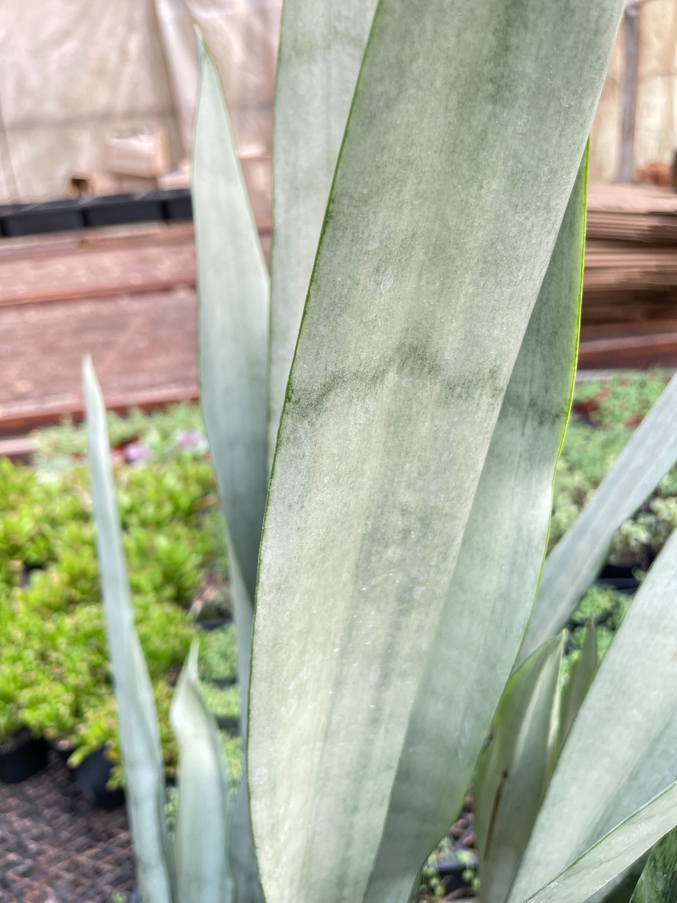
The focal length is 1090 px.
Which is at a greater distance from the camera, the upright sword-shaped leaf at (230, 342) or the black plastic pot at (122, 210)?
The black plastic pot.

Please estimate how far the black plastic pot at (122, 210) lies from the upright sword-shaped leaf at (230, 342).
Around 1021 millimeters.

What's the range from the camera to the point at (253, 49)?
Around 1466 millimeters.

I need to know which of the point at (384, 253) and the point at (16, 756) is farther from the camera.
The point at (16, 756).

distance from camera to the point at (518, 579)?
Around 397 millimeters.

